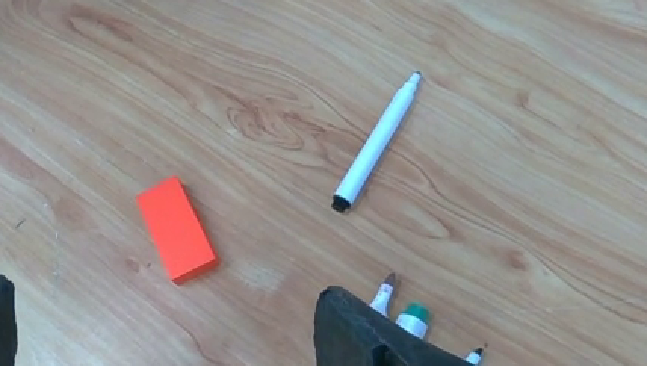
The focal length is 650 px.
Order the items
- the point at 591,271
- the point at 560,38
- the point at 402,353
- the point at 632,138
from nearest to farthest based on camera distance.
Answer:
the point at 402,353 → the point at 591,271 → the point at 632,138 → the point at 560,38

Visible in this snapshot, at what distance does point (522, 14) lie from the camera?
0.368 metres

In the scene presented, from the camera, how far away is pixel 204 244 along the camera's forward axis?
1.018 feet

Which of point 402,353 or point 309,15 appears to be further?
point 309,15

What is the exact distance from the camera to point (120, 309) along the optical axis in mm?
311

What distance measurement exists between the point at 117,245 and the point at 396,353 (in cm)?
25.3

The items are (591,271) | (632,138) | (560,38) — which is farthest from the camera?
(560,38)

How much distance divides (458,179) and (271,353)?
0.123 meters

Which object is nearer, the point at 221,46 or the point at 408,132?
the point at 408,132

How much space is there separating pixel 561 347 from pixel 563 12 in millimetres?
172

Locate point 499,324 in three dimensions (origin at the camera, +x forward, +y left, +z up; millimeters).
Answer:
(306, -76, -63)

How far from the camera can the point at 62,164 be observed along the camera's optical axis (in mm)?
344

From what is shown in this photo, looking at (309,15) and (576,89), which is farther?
(309,15)

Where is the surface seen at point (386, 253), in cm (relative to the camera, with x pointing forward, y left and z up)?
(32.0, -2.8, -3.4)

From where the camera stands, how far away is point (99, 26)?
0.379 meters

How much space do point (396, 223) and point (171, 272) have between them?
111 mm

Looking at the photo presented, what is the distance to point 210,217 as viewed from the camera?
12.98 inches

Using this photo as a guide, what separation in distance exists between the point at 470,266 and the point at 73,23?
10.47 inches

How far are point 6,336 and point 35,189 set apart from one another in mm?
230

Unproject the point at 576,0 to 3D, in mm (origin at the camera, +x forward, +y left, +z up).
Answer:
(369, -126, 93)

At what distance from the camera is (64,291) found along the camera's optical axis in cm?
31.6

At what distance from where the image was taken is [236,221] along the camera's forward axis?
1.077 ft

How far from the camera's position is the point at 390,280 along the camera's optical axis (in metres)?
0.309
